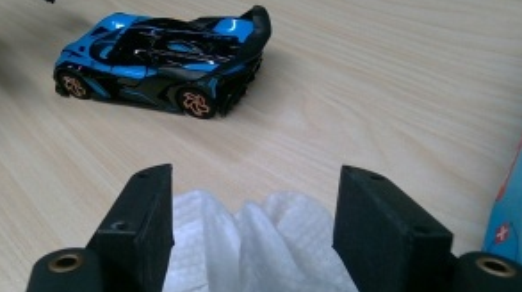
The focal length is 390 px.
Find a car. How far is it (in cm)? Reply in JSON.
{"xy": [163, 63], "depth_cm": 22.0}
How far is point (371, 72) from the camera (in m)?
0.223
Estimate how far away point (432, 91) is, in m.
0.204
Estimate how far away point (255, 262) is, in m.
0.151
